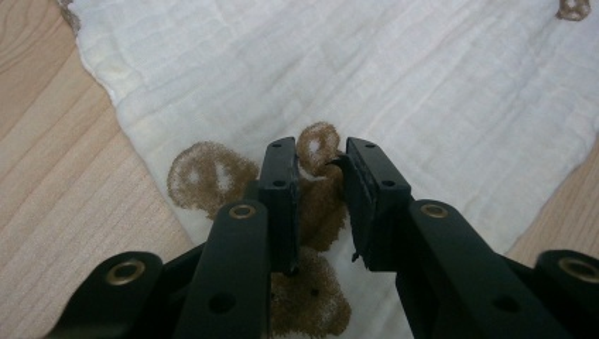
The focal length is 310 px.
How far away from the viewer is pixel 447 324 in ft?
0.171

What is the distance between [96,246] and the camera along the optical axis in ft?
0.335

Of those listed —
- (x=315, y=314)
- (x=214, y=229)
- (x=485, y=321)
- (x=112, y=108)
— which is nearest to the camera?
(x=485, y=321)

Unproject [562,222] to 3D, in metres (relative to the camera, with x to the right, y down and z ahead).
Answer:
(0.099, 0.020, 0.115)

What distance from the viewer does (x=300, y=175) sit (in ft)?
0.333

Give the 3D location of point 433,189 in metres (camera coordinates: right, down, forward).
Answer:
(0.050, 0.008, 0.115)

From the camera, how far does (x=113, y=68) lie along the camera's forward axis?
12.1cm

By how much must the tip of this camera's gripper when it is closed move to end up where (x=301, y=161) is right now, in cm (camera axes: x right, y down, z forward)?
(-0.9, -0.5, -0.7)

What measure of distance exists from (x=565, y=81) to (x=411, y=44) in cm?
6.9

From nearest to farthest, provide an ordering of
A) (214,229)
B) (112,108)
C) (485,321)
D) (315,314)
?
1. (485,321)
2. (214,229)
3. (315,314)
4. (112,108)

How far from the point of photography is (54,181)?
107mm

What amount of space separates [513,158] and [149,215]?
0.458 feet

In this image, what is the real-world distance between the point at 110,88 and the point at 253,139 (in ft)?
0.195

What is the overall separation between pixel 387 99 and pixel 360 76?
0.57 inches

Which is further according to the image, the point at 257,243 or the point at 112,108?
the point at 112,108

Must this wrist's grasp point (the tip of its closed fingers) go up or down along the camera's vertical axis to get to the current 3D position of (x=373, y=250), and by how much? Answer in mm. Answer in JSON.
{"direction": "down", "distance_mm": 19}

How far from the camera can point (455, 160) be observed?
0.119 meters

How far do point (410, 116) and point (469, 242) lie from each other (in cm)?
7.2

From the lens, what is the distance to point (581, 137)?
12.6cm

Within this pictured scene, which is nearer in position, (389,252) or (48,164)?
(389,252)

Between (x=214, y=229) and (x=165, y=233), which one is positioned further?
(x=165, y=233)

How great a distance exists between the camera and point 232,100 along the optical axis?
4.73 inches

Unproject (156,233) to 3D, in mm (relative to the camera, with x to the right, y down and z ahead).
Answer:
(-49, 22, 105)

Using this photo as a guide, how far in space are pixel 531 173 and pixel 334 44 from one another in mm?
95

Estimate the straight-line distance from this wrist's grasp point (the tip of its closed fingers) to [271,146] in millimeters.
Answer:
26

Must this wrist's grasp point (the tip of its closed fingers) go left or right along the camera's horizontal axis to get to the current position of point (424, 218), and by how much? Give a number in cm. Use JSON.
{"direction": "right", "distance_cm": 1.8}

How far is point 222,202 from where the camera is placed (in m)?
0.109
